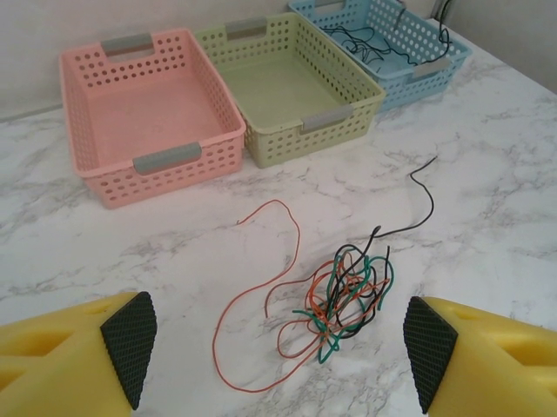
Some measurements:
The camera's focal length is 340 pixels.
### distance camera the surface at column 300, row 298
Around 38.7 centimetres.

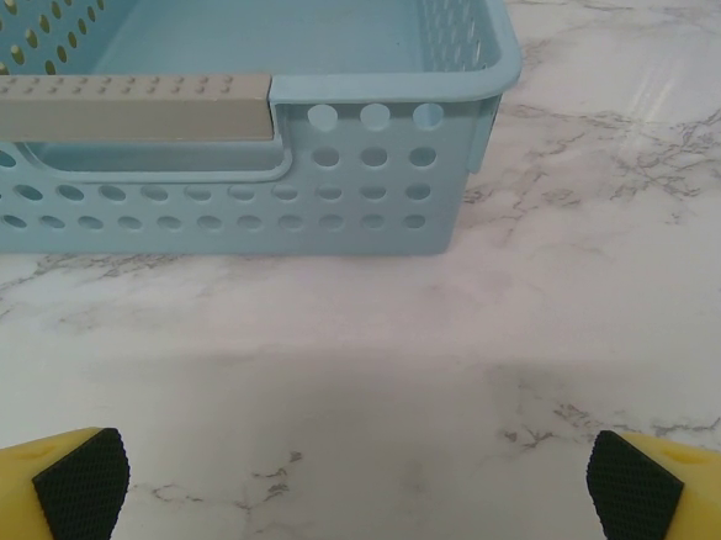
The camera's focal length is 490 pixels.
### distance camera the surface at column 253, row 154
Around 23.0 centimetres.

